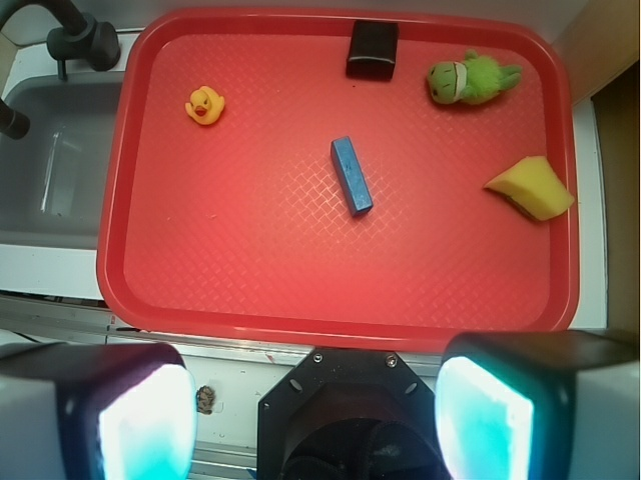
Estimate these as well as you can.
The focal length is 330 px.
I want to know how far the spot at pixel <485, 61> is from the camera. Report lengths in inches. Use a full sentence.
From the lens, the spot at pixel <485, 61> is about 11.2 inches away.
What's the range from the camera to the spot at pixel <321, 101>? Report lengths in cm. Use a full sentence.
The range from the camera to the spot at pixel <321, 101> is 31.6 centimeters.
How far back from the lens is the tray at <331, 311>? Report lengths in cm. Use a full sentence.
The tray at <331, 311> sits 29.7 centimeters from the camera.
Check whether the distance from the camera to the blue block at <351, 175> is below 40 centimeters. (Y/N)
Y
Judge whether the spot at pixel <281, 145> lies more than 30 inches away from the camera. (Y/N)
N
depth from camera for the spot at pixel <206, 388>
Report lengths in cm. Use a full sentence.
The camera sees the spot at pixel <206, 388> at a depth of 29.6 centimeters.
